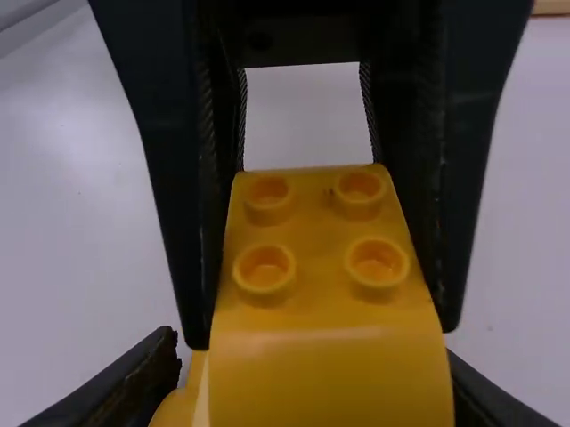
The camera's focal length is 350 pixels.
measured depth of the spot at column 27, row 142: 20.8 centimetres
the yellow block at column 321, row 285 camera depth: 5.4 centimetres
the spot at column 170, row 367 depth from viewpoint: 8.0 centimetres
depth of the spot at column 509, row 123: 20.1 centimetres
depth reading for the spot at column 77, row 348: 11.5 centimetres
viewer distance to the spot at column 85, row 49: 31.9 centimetres
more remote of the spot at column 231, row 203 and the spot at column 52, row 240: The spot at column 52, row 240
